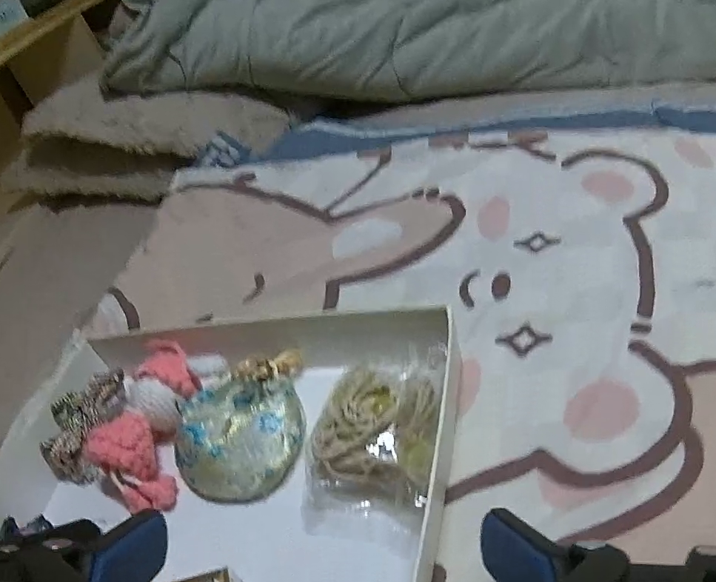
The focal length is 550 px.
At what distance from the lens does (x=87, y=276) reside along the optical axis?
636mm

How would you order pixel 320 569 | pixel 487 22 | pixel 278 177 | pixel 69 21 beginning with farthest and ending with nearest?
pixel 69 21 → pixel 487 22 → pixel 278 177 → pixel 320 569

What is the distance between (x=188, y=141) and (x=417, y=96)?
301mm

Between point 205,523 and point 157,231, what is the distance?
0.359 meters

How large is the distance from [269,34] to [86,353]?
0.462 m

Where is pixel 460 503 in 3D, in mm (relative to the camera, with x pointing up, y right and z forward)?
(-112, 56, 276)

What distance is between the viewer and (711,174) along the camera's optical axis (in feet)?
1.341

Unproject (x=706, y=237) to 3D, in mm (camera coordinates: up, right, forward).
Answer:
(51, 266, 364)

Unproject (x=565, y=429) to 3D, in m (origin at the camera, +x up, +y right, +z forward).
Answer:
(-0.074, 0.117, 0.288)

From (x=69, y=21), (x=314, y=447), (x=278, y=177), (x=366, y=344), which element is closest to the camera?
(x=314, y=447)

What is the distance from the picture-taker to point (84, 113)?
2.286 ft

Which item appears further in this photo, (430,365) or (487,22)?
(487,22)

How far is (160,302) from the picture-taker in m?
0.510

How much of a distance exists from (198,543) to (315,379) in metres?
0.138

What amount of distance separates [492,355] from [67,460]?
1.044ft

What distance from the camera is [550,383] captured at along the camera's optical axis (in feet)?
1.035

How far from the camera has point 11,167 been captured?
79.9 cm

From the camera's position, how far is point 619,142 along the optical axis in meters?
0.469

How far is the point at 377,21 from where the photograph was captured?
65.6 centimetres

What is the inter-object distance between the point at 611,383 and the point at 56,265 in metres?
0.687

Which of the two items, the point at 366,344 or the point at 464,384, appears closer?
the point at 464,384

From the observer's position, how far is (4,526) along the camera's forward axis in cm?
28.8

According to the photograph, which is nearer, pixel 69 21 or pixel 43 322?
pixel 43 322
